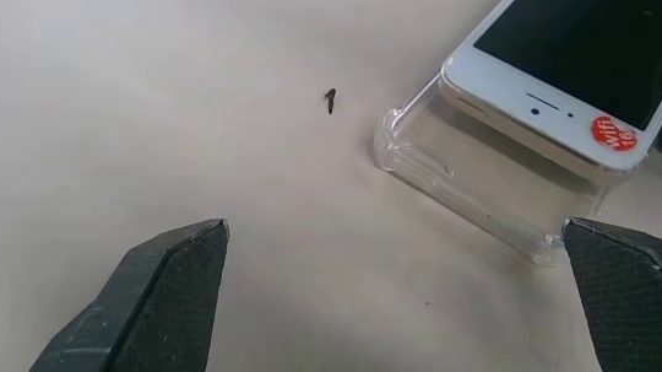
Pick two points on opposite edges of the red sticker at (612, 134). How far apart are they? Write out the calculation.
True size ≈ 1.2 cm
Opposite edges: (594, 123), (634, 148)
Apparent size = √((634 - 594)² + (148 - 123)²) = 47 px
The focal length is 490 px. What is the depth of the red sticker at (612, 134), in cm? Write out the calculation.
Depth = focal length · true size / apparent size = 490 · 1.2 / 47 = 12.5 cm
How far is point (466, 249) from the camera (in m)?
0.125
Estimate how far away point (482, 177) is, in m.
0.135
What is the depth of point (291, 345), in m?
0.107
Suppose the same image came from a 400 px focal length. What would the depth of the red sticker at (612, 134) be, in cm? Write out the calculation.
Depth = focal length · true size / apparent size = 400 · 1.2 / 47 = 10.2 cm
